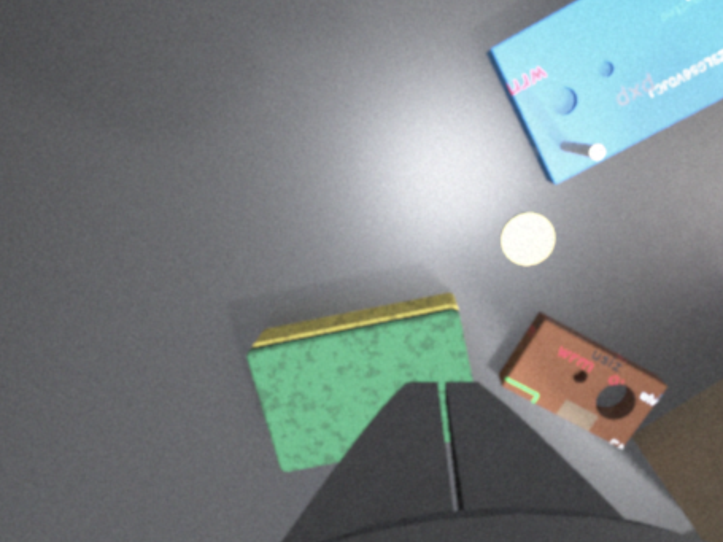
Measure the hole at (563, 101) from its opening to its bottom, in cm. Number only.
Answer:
0.5
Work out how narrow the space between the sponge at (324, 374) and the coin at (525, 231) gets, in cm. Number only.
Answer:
2.8
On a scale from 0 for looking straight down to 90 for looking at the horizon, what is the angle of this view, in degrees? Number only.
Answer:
17
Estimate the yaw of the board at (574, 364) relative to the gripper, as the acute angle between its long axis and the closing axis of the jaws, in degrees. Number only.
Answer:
29
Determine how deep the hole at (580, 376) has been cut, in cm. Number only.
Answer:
0.9
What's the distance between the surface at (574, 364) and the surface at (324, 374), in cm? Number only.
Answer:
10.4
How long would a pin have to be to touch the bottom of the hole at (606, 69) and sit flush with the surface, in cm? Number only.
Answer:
0.3
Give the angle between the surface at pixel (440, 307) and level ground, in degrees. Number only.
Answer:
88
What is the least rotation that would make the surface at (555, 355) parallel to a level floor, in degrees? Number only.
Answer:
0
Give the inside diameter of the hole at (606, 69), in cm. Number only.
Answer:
0.6
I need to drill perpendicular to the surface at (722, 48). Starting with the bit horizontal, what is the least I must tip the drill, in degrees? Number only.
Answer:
90
